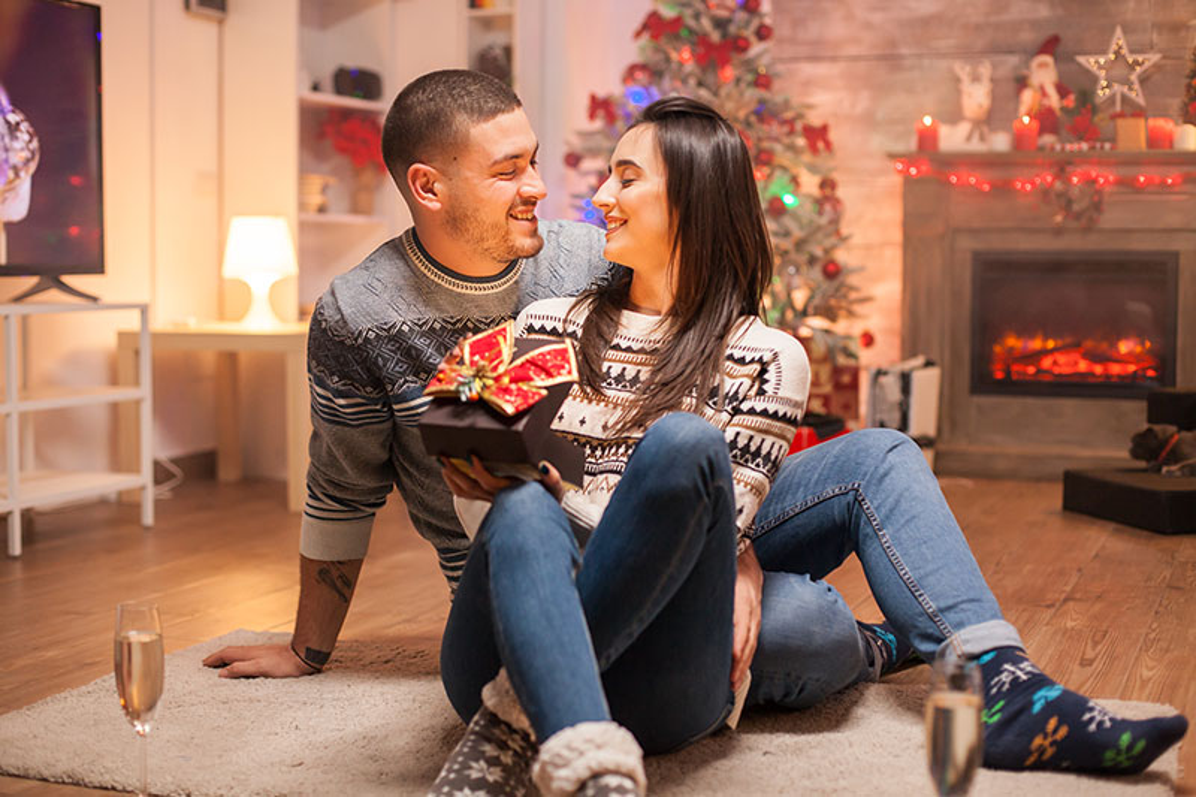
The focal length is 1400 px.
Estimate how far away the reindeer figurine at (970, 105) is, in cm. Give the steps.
Edge pixels: (969, 63), (962, 149)
Real size ~ 33.9 cm
Size in pixels = sqrt((969 - 962)**2 + (149 - 63)**2) = 86 px
Depth = focal length * real size / size in pixels = 1400 * 33.9 / 86 = 551.9 cm
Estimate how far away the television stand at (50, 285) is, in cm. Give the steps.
Edge pixels: (10, 300), (100, 300)
Real size ~ 26.7 cm
Size in pixels = 100 - 10 = 90 px
Depth = focal length * real size / size in pixels = 1400 * 26.7 / 90 = 415.3 cm
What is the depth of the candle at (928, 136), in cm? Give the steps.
Edge pixels: (927, 114), (926, 152)
Real size ~ 14.7 cm
Size in pixels = sqrt((927 - 926)**2 + (152 - 114)**2) = 38 px
Depth = focal length * real size / size in pixels = 1400 * 14.7 / 38 = 541.6 cm
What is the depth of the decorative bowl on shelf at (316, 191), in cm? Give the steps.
Edge pixels: (316, 173), (316, 214)
Real size ~ 14.8 cm
Size in pixels = 214 - 173 = 41 px
Depth = focal length * real size / size in pixels = 1400 * 14.8 / 41 = 505.4 cm
